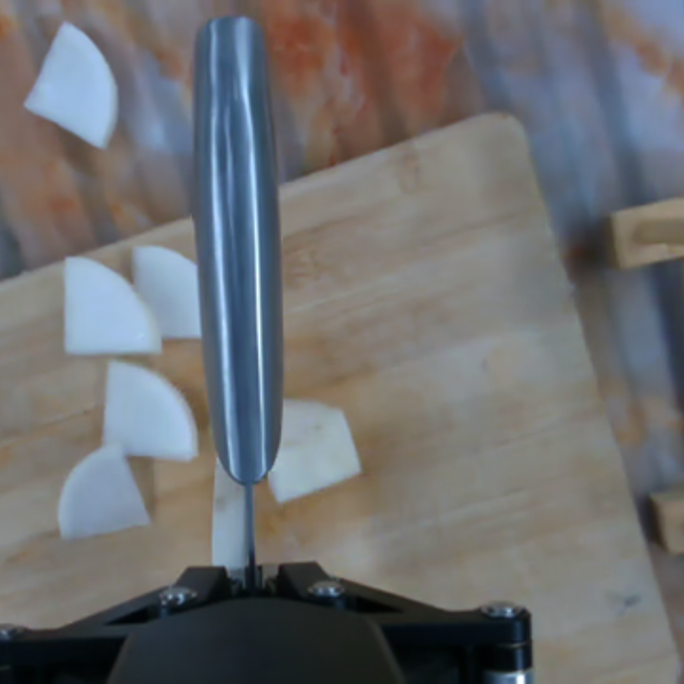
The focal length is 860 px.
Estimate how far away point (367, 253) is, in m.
0.324
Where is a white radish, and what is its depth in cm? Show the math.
Location: (73, 97)
Endpoints: (43, 65), (116, 101)
Span in the image = √((116 − 43)² + (101 − 65)²) = 81 px
Actual span ≈ 3.2 cm
Distance = focal length × actual span / span in the image = 860 × 3.2 / 81 = 34.0 cm
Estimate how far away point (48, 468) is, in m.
0.340
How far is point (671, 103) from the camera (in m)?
0.328
